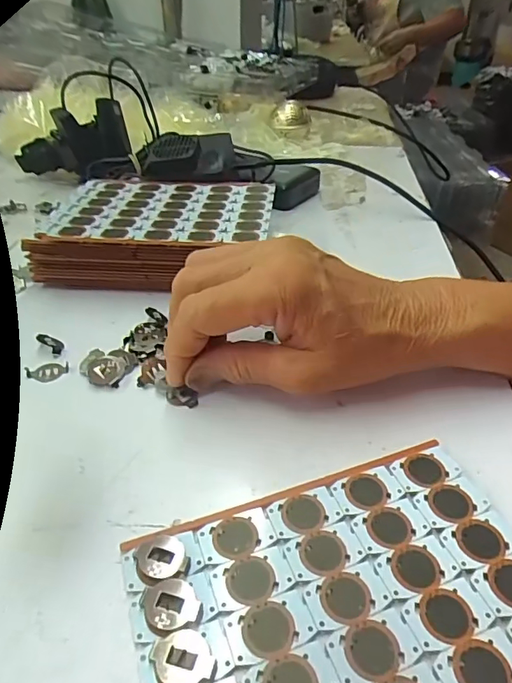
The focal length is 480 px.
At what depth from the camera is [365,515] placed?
0.201 metres

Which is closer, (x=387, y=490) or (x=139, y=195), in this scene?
(x=387, y=490)

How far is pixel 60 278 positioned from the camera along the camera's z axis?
34.5cm

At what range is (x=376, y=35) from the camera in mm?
2338

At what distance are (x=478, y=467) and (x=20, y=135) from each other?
0.585 metres

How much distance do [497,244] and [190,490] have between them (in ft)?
6.239

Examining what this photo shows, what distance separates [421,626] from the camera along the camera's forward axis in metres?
0.167

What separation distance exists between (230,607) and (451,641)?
76mm

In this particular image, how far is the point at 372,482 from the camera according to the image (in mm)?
214

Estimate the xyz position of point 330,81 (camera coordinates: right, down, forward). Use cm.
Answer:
(13.9, -48.6, 89.7)

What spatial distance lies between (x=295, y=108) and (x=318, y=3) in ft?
4.421

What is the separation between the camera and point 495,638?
0.536 ft

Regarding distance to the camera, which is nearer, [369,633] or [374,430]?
[369,633]

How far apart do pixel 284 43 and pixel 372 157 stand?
1.086 metres

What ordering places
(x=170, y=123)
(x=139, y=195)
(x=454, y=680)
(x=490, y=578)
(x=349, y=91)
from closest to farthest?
(x=454, y=680) < (x=490, y=578) < (x=139, y=195) < (x=170, y=123) < (x=349, y=91)

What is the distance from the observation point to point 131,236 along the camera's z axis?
32.5cm

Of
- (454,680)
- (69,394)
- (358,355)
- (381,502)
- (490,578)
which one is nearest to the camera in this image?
(454,680)

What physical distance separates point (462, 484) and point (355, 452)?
0.158 feet

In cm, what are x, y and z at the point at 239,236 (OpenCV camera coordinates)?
(-1.1, -7.1, 32.4)

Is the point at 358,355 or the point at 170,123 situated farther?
the point at 170,123

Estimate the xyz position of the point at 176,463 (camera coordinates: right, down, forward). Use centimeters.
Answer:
(-3.8, 5.7, 22.6)

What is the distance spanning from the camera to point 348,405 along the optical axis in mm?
257

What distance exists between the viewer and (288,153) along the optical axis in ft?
1.987
